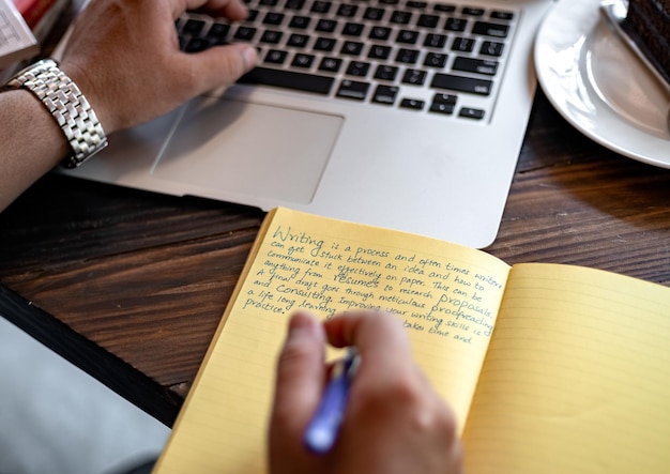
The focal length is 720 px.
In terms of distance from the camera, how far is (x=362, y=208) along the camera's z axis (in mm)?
610

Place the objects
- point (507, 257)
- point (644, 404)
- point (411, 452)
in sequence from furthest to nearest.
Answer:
point (507, 257), point (644, 404), point (411, 452)

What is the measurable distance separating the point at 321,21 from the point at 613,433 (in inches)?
19.0

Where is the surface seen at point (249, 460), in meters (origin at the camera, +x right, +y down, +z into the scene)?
(-0.06, 0.15, 0.48)

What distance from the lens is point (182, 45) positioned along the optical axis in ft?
2.48

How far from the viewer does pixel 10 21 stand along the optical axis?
2.27 feet

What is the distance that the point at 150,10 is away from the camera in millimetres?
675

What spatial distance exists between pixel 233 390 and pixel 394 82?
1.09 ft

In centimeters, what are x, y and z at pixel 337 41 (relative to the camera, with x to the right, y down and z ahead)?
(0, -20, 72)

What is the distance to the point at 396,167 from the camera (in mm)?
629

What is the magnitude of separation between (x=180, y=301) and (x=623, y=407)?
0.34 m

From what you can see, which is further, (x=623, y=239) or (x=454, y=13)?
(x=454, y=13)

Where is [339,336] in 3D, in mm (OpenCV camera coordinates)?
(3, 56, 405)

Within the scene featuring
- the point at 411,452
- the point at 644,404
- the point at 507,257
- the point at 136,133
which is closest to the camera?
the point at 411,452

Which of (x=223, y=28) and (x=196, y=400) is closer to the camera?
(x=196, y=400)

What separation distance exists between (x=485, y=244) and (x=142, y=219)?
30cm

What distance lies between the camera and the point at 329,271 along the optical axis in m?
0.57

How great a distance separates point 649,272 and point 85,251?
0.47 m

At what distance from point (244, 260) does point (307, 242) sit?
6 cm

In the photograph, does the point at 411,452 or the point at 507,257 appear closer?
the point at 411,452

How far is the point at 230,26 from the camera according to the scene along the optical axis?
0.76 meters

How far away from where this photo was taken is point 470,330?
52 cm

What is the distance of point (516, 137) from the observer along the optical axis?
0.64 metres
